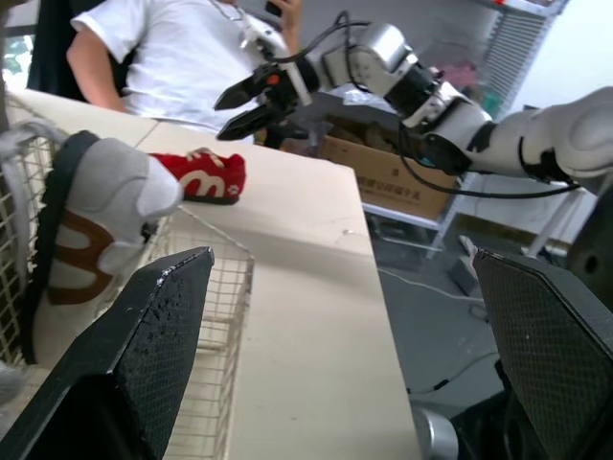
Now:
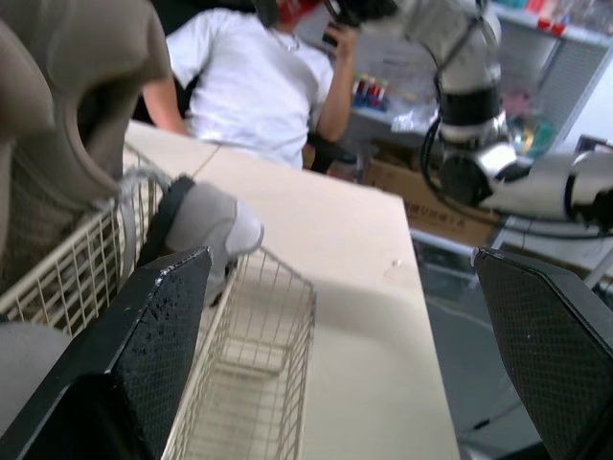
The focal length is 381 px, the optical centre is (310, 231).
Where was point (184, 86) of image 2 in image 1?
[119, 61]
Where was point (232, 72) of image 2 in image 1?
[170, 44]
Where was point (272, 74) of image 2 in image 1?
[215, 46]
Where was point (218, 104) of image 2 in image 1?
[158, 80]
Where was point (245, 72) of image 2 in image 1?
[185, 44]
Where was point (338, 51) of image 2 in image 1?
[283, 20]
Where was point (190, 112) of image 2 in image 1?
[127, 89]
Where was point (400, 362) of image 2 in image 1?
[351, 328]
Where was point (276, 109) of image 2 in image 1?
[221, 83]
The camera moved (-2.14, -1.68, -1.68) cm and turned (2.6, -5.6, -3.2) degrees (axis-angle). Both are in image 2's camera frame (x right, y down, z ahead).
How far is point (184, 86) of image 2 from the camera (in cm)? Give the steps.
Match in image 1: (119, 61)
Lens distortion: small
Without the rotation = (119, 61) rotated by (-2.6, 5.6, 3.2) degrees = (175, 79)
Disparity in x = 175 − 184 = -9 px, too small to triangulate
Estimated depth ≈ 106.1 cm
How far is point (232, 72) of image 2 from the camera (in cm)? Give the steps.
Match in image 1: (170, 44)
Lens distortion: small
Without the rotation = (170, 44) rotated by (-2.6, 5.6, 3.2) degrees = (223, 64)
Disparity in x = 223 − 232 = -9 px, too small to triangulate
Estimated depth ≈ 103.3 cm
